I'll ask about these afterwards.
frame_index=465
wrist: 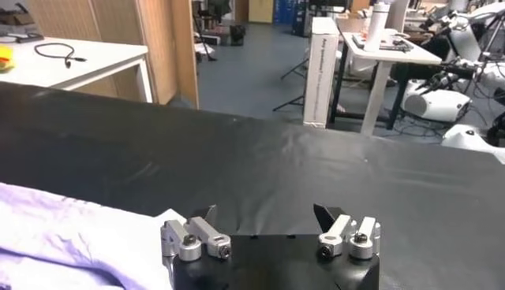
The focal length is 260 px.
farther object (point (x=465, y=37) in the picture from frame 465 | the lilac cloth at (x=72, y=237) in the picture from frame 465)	point (x=465, y=37) in the picture from frame 465
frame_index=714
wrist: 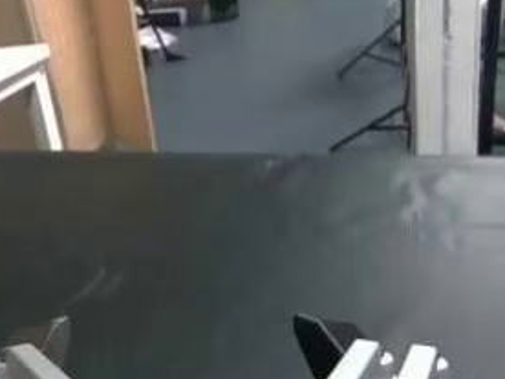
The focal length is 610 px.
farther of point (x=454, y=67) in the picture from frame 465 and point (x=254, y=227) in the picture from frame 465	point (x=454, y=67) in the picture from frame 465
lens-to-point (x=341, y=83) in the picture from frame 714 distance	11 ft
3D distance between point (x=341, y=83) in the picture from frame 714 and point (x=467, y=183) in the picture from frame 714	10 ft
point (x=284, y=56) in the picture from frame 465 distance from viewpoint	14 ft
